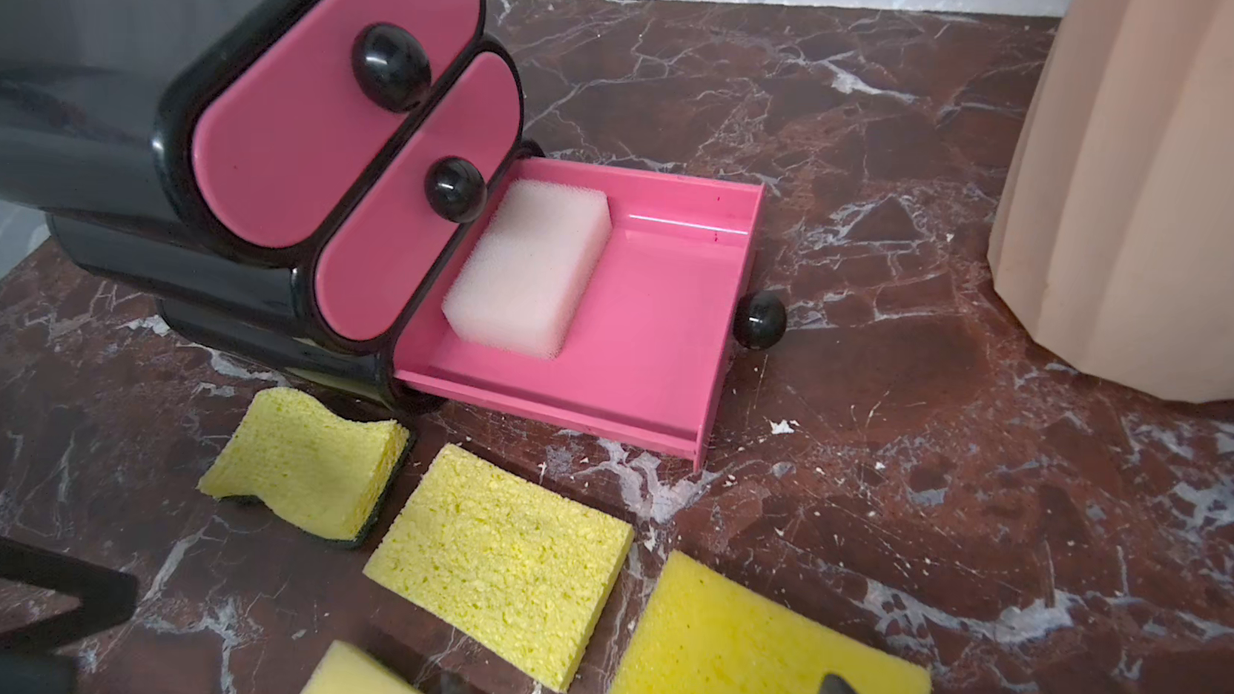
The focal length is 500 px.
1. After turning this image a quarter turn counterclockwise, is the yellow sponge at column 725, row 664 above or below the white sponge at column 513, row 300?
above
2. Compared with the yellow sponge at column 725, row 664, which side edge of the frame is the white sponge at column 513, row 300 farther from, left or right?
right
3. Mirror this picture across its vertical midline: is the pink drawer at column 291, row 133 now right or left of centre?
right
